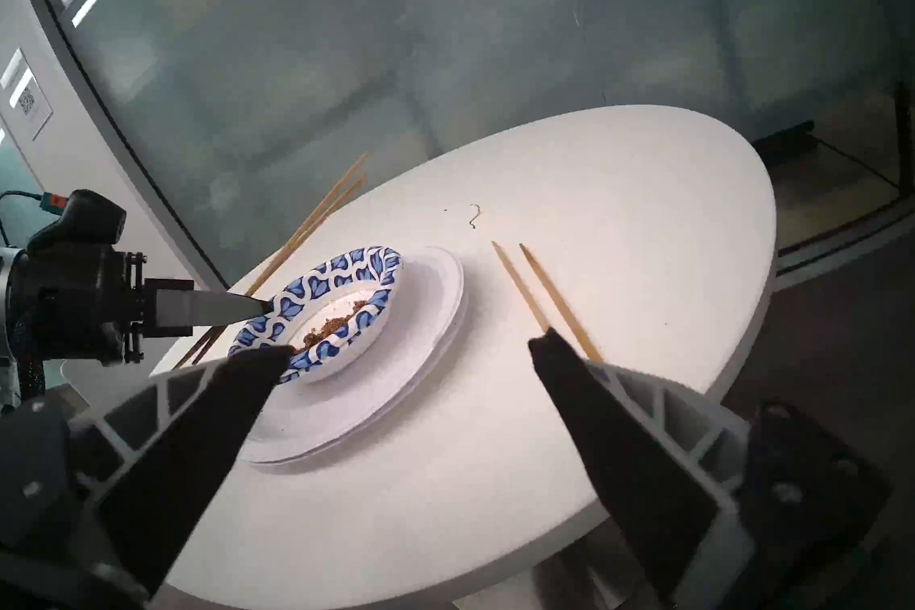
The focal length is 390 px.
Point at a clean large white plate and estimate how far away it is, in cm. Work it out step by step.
Position in the image: (303, 419)
Edges: (273, 462), (461, 266)
Size in the image = sqrt((461 - 273)^2 + (462 - 266)^2) = 272 px
Real size: about 20.3 cm
Distance = focal length * real size / size in the image = 390 * 20.3 / 272 = 29.1 cm
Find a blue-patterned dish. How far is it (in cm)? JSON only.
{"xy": [360, 274], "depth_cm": 41.8}
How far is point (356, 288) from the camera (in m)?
0.423
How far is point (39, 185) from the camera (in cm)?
133.2
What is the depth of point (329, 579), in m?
0.178
